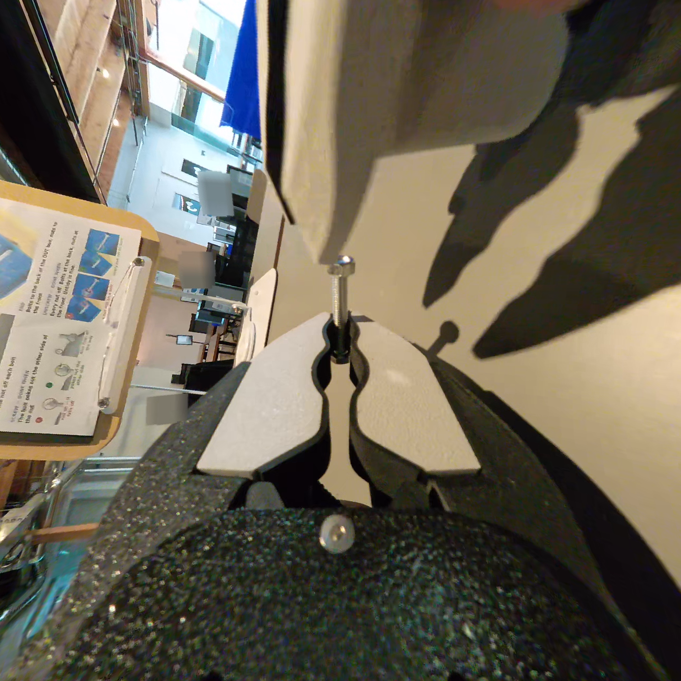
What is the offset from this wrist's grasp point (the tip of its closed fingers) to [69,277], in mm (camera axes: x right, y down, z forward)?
(-354, -73, 230)

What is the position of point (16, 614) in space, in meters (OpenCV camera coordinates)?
(-4.872, 4.120, 4.296)

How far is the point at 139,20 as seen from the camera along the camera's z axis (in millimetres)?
4937

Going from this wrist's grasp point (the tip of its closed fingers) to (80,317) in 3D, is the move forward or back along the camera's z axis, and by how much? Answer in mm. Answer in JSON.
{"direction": "forward", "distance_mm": 230}

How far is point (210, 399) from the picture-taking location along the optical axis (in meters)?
0.082

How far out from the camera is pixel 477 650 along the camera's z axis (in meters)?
0.039

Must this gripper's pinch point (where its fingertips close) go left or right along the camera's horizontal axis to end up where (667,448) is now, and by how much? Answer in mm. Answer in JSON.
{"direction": "right", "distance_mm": 77}

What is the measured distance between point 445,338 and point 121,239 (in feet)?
1.518

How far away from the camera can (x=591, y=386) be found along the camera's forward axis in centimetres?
8.1

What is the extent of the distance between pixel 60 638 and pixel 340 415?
0.499 feet

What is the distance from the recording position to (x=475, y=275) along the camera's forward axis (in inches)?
4.73

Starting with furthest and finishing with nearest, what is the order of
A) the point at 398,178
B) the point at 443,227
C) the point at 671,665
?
the point at 398,178
the point at 443,227
the point at 671,665

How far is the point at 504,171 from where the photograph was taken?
11.8 cm

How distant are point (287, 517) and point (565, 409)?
0.084 m

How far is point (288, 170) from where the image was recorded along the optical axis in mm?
66

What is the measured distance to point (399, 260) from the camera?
166 millimetres

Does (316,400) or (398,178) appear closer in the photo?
(316,400)

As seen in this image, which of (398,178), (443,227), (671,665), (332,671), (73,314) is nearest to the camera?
(332,671)

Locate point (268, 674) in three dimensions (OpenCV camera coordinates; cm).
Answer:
(-0.9, 4.3, 3.6)

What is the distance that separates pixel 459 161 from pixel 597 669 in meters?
0.168

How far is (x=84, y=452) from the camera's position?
0.362 m

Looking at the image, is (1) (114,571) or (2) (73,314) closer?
(1) (114,571)

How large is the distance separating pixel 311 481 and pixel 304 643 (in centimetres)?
3.7

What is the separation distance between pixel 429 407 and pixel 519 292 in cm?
5.8

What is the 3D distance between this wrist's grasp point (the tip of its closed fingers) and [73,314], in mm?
416

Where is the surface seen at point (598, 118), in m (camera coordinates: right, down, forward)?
(0.083, -0.071, 0.092)

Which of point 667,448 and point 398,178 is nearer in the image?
point 667,448
